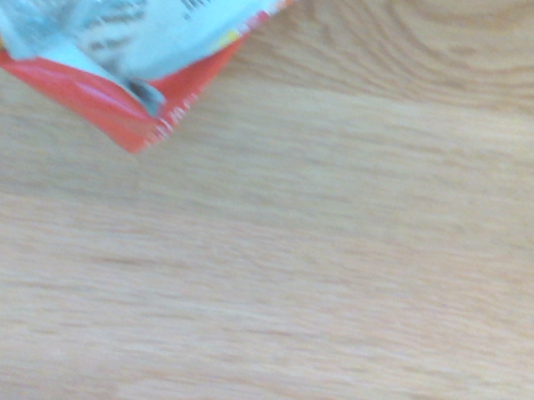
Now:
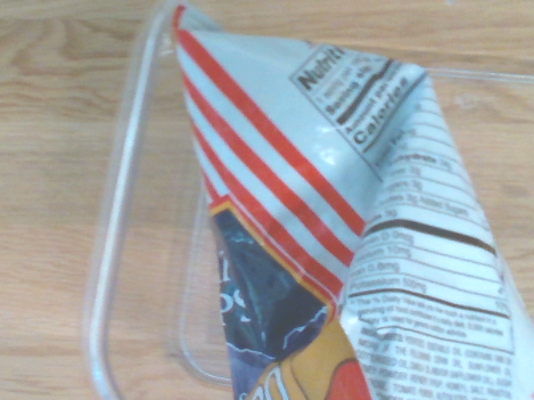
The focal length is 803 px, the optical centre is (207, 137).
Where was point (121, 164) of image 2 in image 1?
out of view
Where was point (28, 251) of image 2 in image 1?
out of view
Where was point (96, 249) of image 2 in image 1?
out of view
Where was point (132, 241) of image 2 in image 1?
out of view
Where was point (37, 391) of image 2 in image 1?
out of view
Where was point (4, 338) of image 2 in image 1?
out of view
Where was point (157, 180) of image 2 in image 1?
out of view
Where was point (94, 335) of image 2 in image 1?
out of view
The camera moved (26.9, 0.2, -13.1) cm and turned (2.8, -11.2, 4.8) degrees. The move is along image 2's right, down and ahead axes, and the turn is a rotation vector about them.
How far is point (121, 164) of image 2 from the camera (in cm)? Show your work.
Same point in image 1: out of view, so can't triangulate
Depth ≈ 37.7 cm
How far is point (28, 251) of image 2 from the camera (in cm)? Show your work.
Same point in image 1: out of view, so can't triangulate
Depth ≈ 37.6 cm
